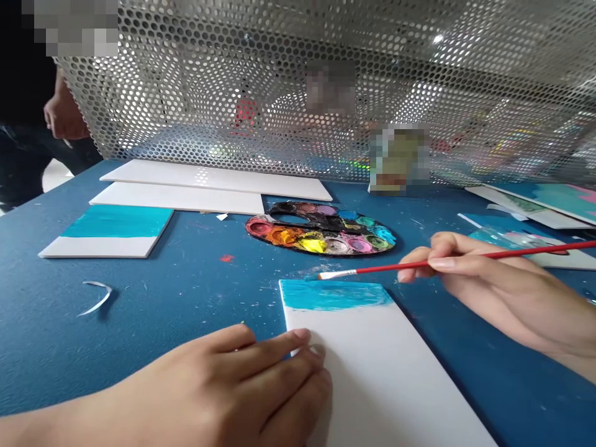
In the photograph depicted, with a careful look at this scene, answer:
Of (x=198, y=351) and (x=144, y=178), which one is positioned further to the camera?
(x=144, y=178)

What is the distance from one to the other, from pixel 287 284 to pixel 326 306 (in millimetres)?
41

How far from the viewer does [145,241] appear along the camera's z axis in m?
0.194

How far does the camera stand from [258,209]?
1.012 ft

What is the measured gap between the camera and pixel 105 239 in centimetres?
18.0

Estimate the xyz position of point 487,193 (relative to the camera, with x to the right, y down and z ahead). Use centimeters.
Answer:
(46.3, -9.8, 60.5)

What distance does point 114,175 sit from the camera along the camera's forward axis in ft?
0.957

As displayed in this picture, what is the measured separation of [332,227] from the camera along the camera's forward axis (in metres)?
0.311

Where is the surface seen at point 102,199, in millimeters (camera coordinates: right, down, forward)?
(-272, -46, 235)

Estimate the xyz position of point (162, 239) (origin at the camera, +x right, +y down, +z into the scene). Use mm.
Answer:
(-157, 25, 208)

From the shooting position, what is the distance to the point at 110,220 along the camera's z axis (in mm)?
207

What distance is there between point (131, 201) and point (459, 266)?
364 mm

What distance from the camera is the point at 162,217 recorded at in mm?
237

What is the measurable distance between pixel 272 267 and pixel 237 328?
0.106 meters

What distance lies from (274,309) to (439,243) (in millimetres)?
156

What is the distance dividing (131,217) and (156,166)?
0.689 ft

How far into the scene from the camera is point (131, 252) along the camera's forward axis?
177mm

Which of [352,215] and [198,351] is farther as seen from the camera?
[352,215]

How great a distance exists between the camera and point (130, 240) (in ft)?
0.618

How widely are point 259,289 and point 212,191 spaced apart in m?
0.239
